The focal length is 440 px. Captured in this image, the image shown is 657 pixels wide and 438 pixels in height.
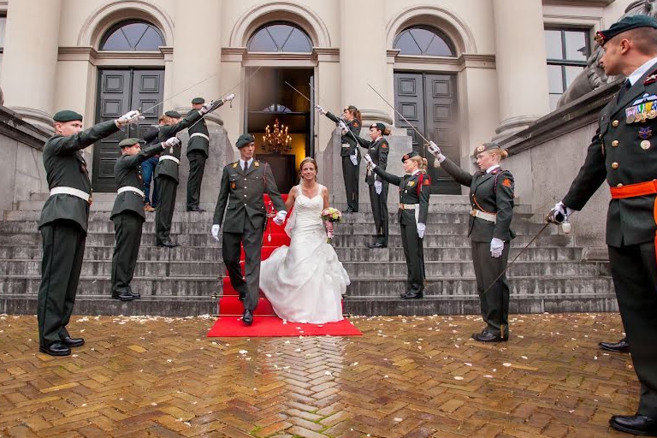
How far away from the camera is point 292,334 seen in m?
4.82

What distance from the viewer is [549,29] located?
13.3m

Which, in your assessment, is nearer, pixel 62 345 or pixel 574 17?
pixel 62 345

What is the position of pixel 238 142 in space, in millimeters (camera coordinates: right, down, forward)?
(-1121, -954, 5510)

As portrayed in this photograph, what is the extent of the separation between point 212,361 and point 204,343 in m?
0.65

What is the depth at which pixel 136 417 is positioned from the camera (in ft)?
8.52

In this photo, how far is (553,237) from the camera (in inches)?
316

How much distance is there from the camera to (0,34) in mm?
12738

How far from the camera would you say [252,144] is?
5.68 m

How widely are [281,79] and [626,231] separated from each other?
512 inches

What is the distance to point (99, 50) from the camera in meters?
12.4

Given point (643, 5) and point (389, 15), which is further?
point (389, 15)

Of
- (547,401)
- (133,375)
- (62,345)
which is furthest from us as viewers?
(62,345)

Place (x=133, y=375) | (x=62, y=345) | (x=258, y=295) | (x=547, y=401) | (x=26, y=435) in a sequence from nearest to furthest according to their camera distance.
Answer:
(x=26, y=435)
(x=547, y=401)
(x=133, y=375)
(x=62, y=345)
(x=258, y=295)

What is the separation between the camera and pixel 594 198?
744 centimetres

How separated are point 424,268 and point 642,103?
4619mm

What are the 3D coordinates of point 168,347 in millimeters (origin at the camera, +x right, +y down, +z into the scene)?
(-1491, 1197, 4162)

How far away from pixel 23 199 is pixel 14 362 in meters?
6.57

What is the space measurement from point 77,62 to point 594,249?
13055mm

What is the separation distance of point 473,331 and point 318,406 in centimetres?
275

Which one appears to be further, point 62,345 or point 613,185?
point 62,345

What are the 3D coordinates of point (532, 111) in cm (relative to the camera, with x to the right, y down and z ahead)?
(530, -279, 1138)

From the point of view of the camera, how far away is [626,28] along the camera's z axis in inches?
95.9
